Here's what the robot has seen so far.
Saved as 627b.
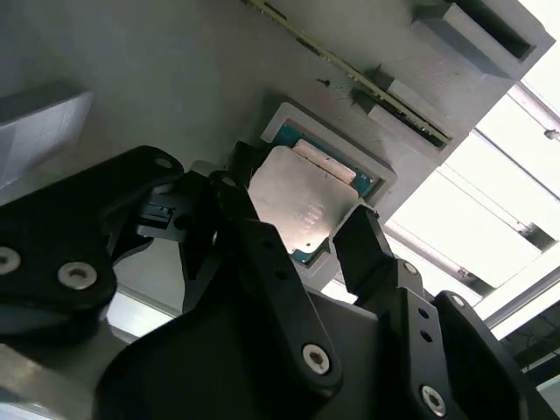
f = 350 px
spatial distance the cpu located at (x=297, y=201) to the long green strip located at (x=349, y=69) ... 5.5 cm.
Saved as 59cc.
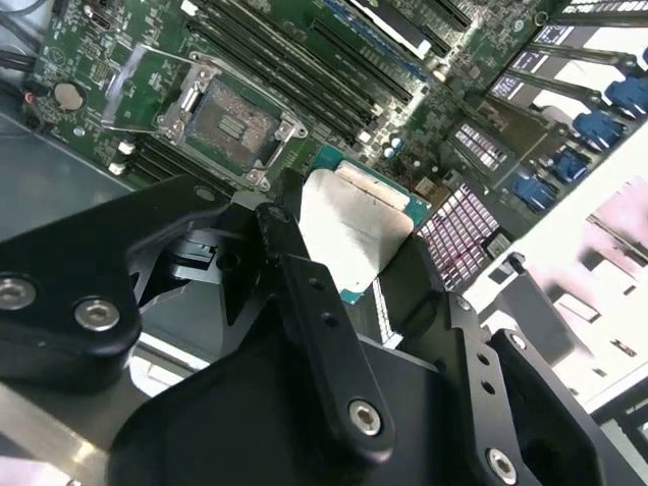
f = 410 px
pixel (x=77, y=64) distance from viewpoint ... 29.7 cm.
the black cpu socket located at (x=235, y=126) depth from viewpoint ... 31.8 cm.
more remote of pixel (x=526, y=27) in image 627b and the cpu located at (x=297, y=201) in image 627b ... The cpu located at (x=297, y=201) in image 627b.
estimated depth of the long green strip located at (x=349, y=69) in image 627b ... 12.4 cm.
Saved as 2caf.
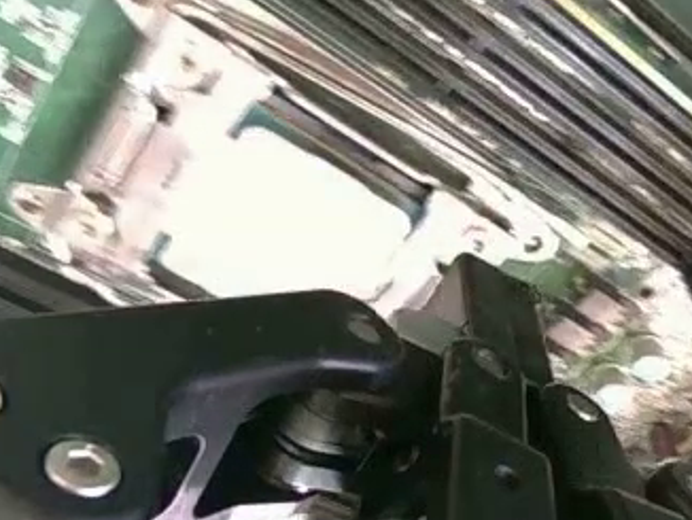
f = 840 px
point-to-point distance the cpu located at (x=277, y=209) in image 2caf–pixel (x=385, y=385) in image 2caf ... 7.4 cm.
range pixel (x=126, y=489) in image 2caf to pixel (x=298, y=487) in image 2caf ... 4.1 cm.
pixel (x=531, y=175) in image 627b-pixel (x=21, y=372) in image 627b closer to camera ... Pixel (x=21, y=372) in image 627b.
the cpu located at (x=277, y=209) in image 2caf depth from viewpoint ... 17.8 cm.
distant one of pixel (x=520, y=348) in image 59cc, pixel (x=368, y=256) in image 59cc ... Pixel (x=368, y=256) in image 59cc.
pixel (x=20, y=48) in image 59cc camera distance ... 30.6 cm.
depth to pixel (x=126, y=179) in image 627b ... 9.4 cm.
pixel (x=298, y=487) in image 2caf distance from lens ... 11.1 cm.
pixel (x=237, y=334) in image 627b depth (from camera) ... 7.2 cm.
